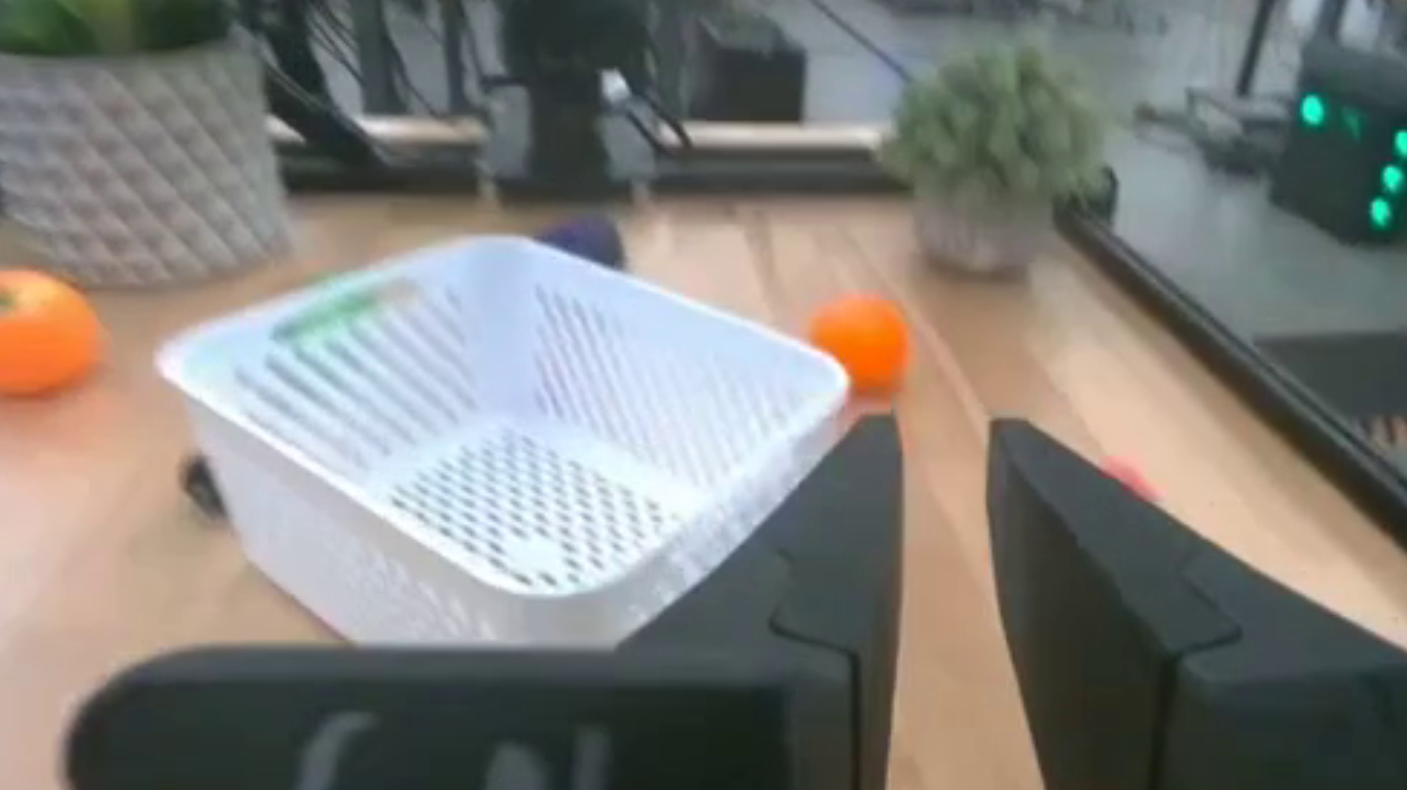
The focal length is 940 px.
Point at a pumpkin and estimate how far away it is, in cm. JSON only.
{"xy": [15, 318], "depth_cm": 40.3}
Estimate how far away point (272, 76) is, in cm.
61.5
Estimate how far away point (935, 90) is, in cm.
59.1
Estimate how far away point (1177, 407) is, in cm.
49.7
